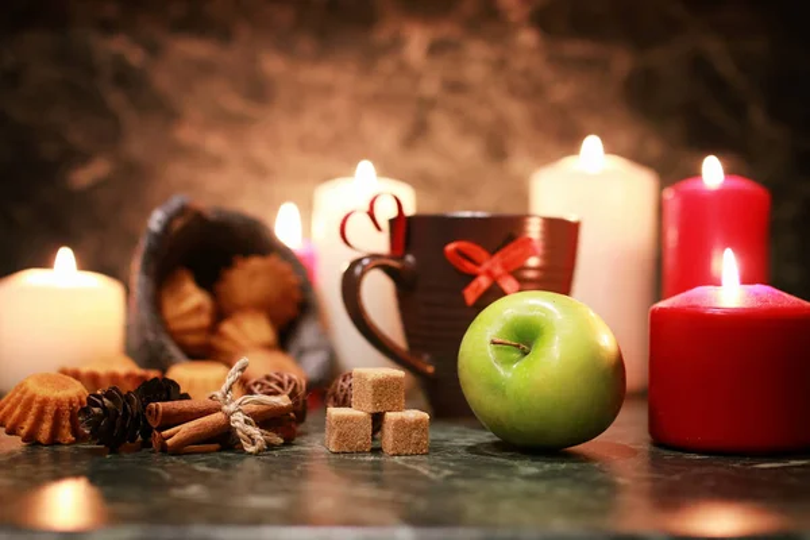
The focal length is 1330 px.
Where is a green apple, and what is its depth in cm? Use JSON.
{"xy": [542, 370], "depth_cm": 55.6}
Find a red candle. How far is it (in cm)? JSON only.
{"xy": [713, 228], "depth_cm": 71.3}
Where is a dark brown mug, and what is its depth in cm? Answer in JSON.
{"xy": [447, 288], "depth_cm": 65.0}
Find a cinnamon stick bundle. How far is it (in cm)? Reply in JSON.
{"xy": [215, 425], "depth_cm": 56.1}
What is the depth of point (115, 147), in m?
0.850
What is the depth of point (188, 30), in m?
0.851
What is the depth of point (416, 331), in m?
0.664
